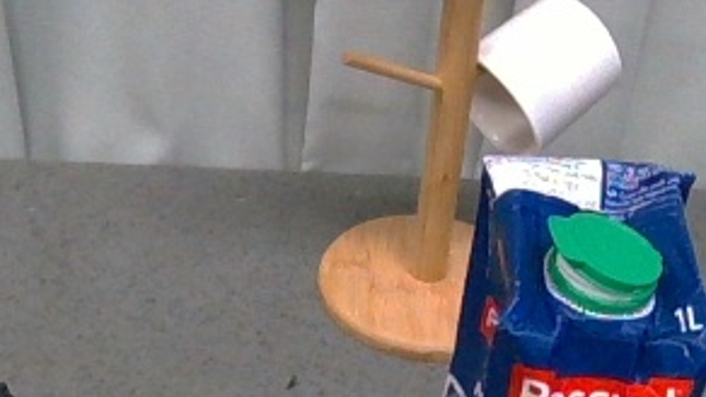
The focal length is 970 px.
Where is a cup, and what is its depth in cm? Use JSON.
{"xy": [552, 61], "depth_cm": 50.4}
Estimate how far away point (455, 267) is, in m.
0.591
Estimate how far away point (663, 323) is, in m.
0.275
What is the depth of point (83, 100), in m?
0.680
